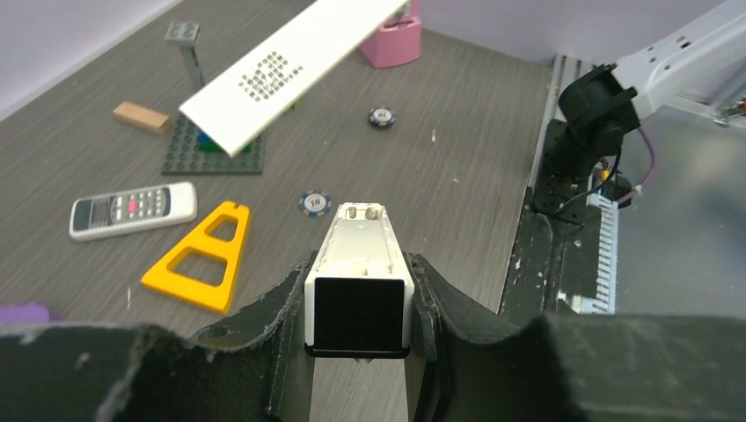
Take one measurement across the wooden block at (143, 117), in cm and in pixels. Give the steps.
True span ≈ 8.3 cm
Edges: (116, 108), (169, 126)
Apparent span = √((169 - 116)² + (126 - 108)²) = 56 px
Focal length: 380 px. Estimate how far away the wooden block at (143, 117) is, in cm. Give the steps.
Distance = focal length × true span / apparent span = 380 × 8.3 / 56 = 56.3 cm
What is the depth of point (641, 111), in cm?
43.2
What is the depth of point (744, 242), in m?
0.52
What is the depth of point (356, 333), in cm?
9.8
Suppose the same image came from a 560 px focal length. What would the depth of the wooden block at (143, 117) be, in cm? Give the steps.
Distance = focal length × true span / apparent span = 560 × 8.3 / 56 = 83.0 cm
